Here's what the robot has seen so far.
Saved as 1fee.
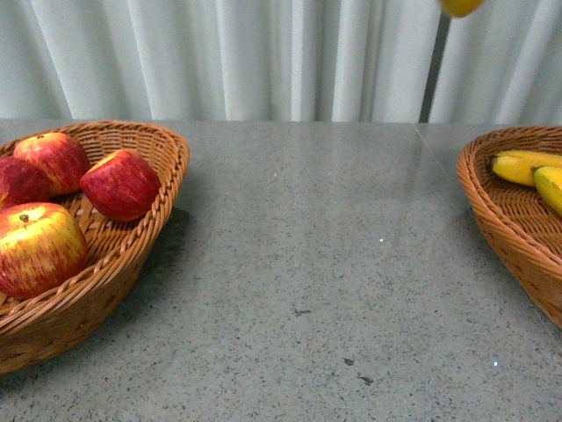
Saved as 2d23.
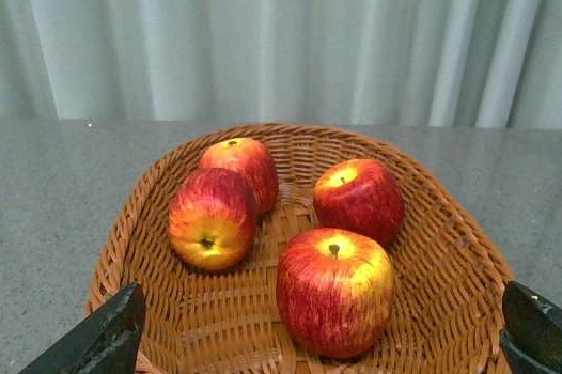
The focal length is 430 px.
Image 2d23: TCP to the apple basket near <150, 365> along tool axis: 4 centimeters.
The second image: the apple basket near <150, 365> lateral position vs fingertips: Left: 6 centimeters.
